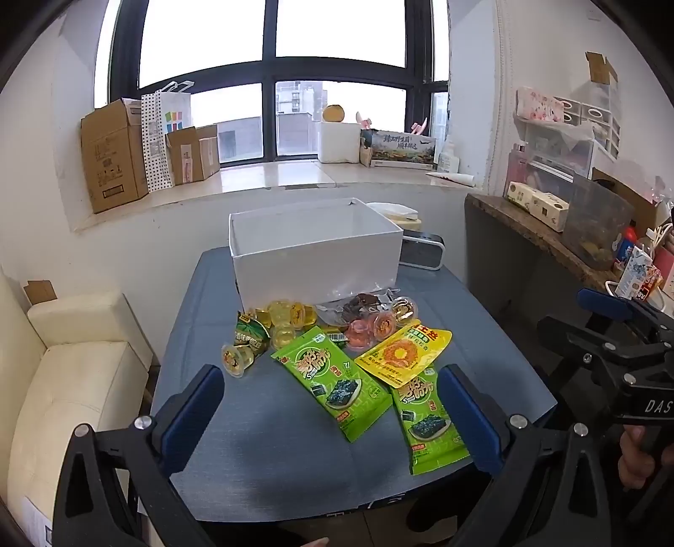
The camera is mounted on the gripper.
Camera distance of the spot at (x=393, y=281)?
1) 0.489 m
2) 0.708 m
1
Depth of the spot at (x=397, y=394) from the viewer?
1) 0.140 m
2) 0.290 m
2
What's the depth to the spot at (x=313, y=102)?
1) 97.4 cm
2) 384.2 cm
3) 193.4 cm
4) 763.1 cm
1
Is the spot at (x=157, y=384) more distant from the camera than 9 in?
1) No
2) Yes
2
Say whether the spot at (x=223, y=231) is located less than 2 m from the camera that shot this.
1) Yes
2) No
1
